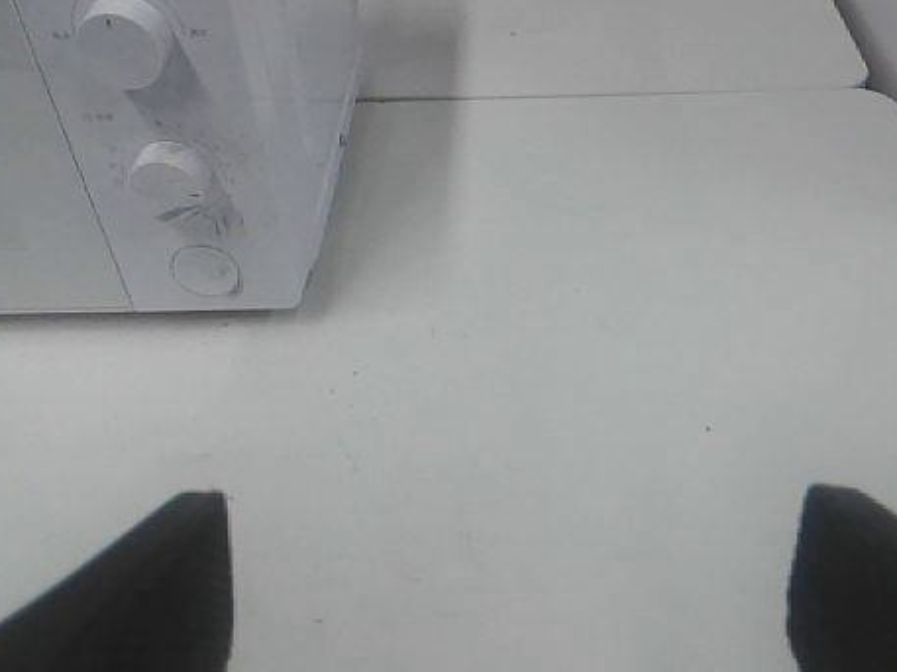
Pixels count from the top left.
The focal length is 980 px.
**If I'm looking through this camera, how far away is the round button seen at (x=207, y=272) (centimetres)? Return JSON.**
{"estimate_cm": 52.6}

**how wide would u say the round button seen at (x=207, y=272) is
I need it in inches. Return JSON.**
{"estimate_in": 1.4}

